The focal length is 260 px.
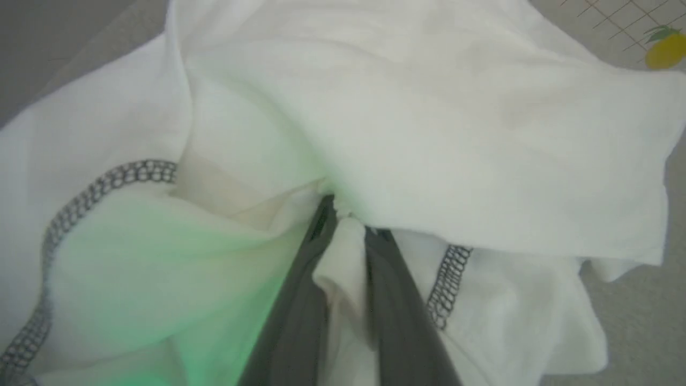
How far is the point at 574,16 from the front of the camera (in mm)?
194
